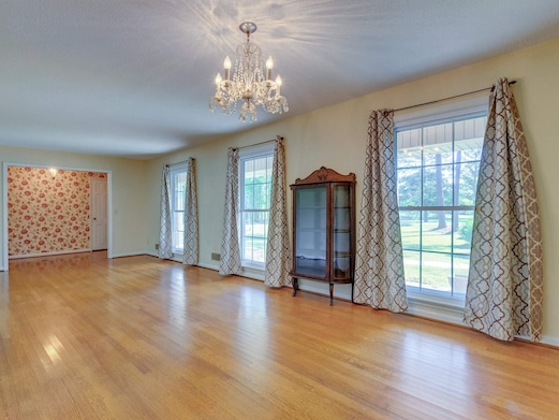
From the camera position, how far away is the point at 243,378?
2166mm

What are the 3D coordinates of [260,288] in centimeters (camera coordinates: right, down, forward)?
(-29, 117, 466)

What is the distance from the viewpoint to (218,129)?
16.8 feet

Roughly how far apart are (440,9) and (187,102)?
9.04 feet

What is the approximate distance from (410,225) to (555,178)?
127 cm

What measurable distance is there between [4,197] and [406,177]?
7.27 metres

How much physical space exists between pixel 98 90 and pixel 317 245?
3.14 meters

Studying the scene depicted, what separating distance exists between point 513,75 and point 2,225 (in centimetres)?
829

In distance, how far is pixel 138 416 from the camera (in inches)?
69.1

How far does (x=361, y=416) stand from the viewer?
1.78 m

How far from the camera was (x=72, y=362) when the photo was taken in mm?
2354

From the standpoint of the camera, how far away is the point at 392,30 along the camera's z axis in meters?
2.39

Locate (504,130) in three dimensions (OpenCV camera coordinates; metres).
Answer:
(1.92, -0.68, 2.74)

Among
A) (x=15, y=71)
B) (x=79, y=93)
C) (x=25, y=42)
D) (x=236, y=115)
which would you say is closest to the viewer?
(x=25, y=42)

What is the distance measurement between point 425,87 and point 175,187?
18.2ft

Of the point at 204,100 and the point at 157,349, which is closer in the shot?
the point at 157,349

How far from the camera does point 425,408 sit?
1.86 meters

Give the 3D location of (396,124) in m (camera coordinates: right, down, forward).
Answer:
(1.31, -0.96, 3.57)

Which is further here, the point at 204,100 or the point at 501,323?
the point at 204,100

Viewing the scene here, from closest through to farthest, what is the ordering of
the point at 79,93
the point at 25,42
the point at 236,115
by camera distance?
the point at 25,42 < the point at 79,93 < the point at 236,115

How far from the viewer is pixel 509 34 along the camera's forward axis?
2.52m

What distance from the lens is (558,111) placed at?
264 cm

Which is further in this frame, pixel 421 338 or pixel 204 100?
pixel 204 100
